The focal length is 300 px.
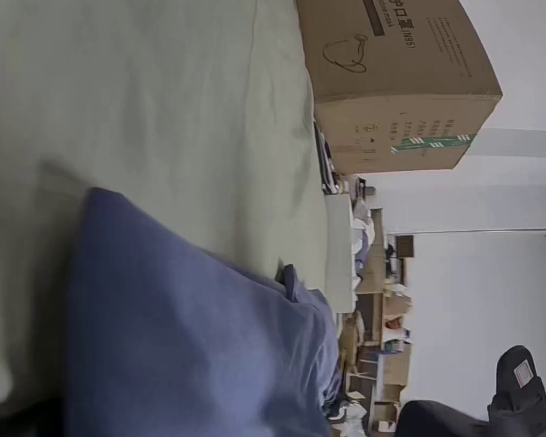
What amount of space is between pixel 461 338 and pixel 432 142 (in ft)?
8.348

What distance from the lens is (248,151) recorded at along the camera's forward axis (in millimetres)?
227

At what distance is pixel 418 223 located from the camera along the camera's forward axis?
282.0cm

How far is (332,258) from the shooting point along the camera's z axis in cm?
68.8

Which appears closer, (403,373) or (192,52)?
(192,52)

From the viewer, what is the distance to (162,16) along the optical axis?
126mm

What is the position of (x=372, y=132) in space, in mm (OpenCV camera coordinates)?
(287, -254, 839)

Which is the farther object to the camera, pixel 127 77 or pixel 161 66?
pixel 161 66

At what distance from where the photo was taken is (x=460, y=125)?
75.4cm

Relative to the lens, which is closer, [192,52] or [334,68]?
[192,52]

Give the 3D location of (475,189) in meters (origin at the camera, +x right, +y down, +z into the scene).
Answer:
(2.067, -0.360, 2.699)

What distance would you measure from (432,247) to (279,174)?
294.7cm

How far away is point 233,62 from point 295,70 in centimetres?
32.5

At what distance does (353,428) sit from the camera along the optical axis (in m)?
2.034

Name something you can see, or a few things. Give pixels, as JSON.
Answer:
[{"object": "shirt", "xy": [188, 378]}]

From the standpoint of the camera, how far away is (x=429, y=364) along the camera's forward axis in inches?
99.81

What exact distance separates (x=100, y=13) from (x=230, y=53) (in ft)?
0.450

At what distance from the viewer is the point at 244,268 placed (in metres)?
0.204
